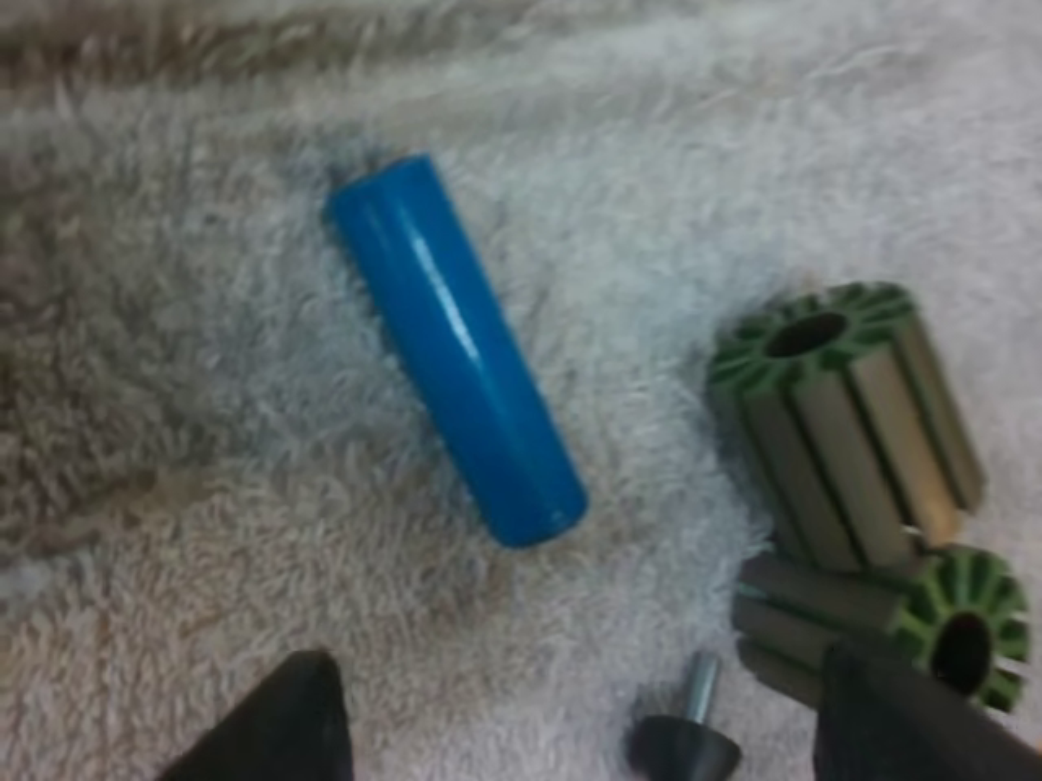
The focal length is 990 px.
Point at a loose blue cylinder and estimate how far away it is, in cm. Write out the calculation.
Location: (458, 371)
Endpoints: (373, 174), (545, 539)
Size in the image = sqrt((545 - 373)^2 + (539 - 174)^2) = 403 px
Actual size ≈ 6.4 cm
Distance = focal length * actual size / size in the image = 990 * 6.4 / 403 = 15.7 cm
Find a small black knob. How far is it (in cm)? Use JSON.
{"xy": [684, 741], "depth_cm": 18.5}
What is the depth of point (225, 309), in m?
0.15
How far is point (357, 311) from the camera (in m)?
0.16
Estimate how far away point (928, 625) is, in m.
0.17
